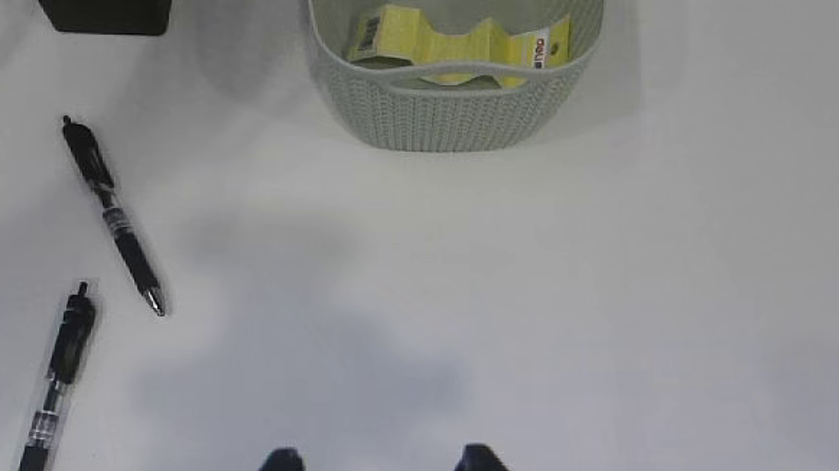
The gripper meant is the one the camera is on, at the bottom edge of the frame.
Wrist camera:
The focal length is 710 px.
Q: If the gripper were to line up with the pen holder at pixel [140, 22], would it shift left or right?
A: Left.
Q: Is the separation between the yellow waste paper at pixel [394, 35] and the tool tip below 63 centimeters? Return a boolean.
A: True
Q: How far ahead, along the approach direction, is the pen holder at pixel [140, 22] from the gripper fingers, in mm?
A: 397 millimeters.
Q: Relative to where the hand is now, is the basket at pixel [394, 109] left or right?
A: Right.
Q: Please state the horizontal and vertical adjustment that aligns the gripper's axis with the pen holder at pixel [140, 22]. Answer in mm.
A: Left: 140 millimeters / up: 57 millimeters.
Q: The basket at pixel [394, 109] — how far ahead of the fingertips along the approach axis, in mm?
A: 291 millimeters.
